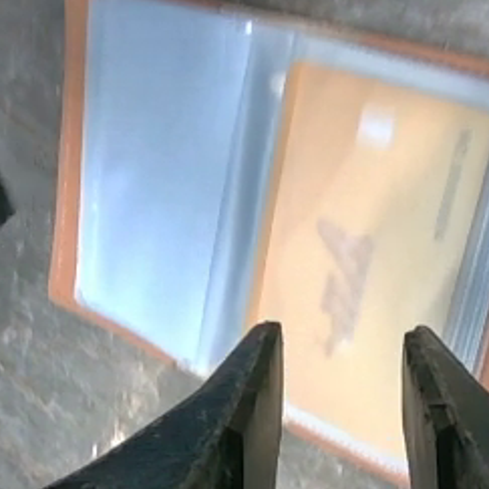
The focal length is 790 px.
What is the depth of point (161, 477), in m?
0.08
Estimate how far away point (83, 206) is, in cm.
24.5
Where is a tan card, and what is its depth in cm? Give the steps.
Location: (379, 161)
Edge pixels: (310, 414), (397, 88)
Apparent size = √((397 − 310)² + (414 − 88)²) = 337 px
Physical size ≈ 8.5 cm
Depth = focal length × physical size / apparent size = 790 × 8.5 / 337 = 19.9 cm
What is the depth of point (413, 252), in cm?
18.4
